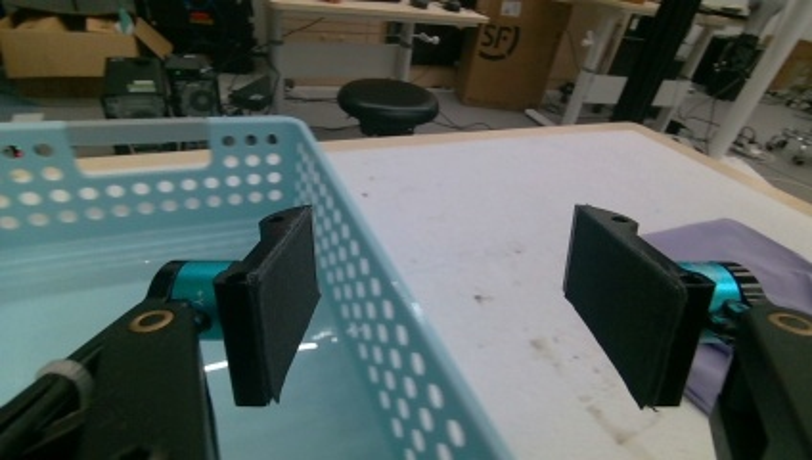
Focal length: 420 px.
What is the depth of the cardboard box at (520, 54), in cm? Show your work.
Physical span ≈ 56.8 cm
Edges: (465, 41), (552, 63)
Span in pixels = √((552 - 465)² + (63 - 41)²) = 90 px
Depth = focal length × physical span / span in pixels = 420 × 56.8 / 90 = 265.1 cm
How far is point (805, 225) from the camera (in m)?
0.483
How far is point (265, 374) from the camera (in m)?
0.074
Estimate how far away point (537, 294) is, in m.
0.315
